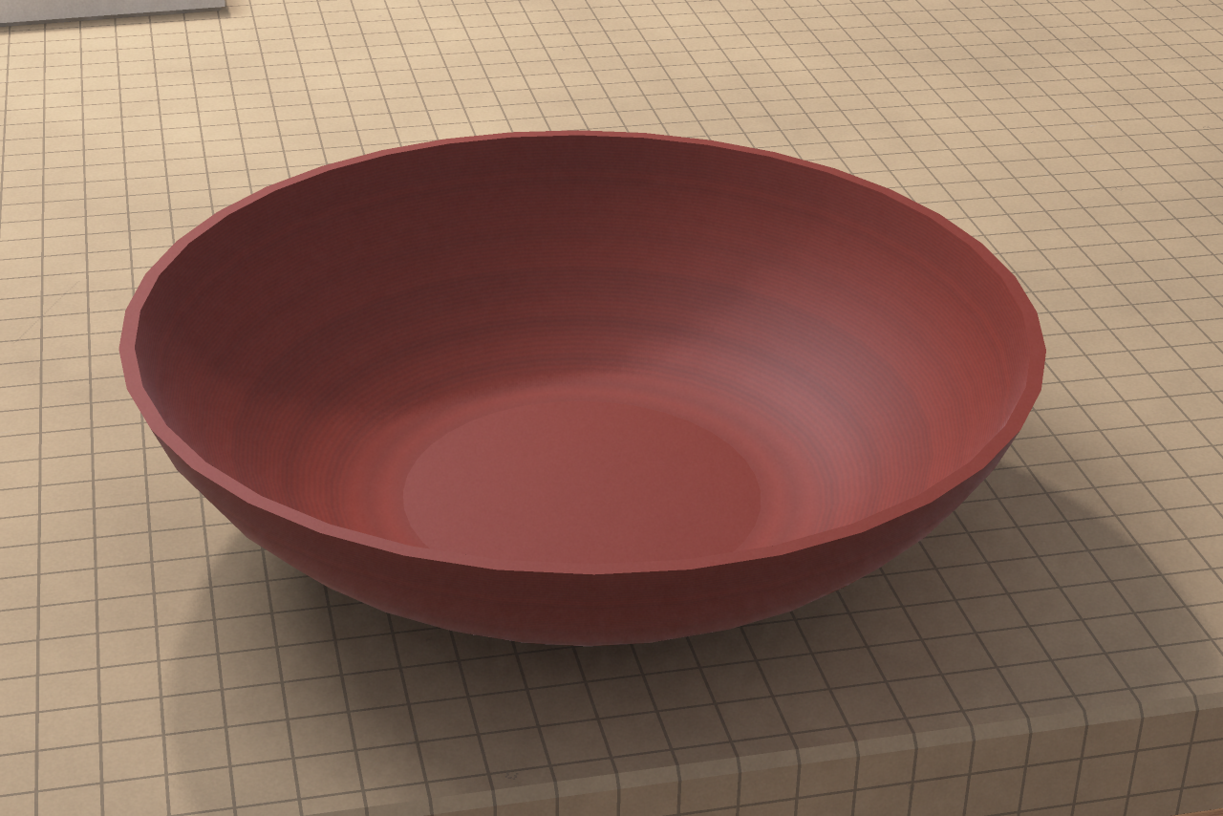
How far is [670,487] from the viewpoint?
1.492 feet

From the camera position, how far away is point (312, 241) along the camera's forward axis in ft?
1.589

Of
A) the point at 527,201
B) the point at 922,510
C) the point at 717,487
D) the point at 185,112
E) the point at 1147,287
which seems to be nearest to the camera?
the point at 922,510

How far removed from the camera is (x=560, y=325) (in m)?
0.501

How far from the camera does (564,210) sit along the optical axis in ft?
1.669

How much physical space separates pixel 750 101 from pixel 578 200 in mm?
157

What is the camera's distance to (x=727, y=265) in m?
0.501

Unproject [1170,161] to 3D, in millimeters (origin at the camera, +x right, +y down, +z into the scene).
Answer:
(163, -72, 618)

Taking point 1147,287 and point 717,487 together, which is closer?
point 717,487

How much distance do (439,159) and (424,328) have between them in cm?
4.1

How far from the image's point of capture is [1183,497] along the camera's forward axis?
463mm

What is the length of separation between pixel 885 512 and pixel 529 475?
0.363 ft

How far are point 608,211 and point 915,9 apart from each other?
0.256m

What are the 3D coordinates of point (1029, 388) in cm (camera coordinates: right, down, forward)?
(8.0, -0.4, 40.7)

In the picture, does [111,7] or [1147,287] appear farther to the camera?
[111,7]

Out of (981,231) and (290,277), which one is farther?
(981,231)

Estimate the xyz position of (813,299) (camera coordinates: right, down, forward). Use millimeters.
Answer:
(47, -25, 489)

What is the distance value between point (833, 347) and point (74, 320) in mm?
188

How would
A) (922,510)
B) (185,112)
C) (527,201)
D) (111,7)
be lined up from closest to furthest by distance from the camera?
1. (922,510)
2. (527,201)
3. (185,112)
4. (111,7)

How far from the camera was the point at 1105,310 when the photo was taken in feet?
1.763

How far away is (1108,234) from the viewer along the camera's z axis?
57.5cm

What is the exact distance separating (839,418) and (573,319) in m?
0.072

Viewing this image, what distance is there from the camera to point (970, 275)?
45.8 cm
